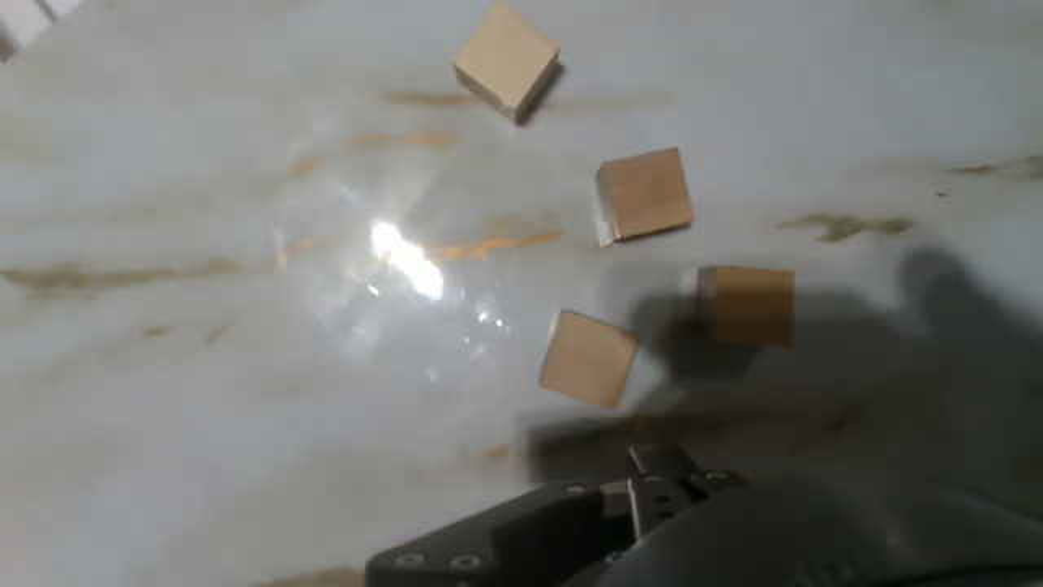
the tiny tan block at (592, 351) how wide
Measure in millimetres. 31 millimetres
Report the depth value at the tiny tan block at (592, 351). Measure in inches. 11.1 inches
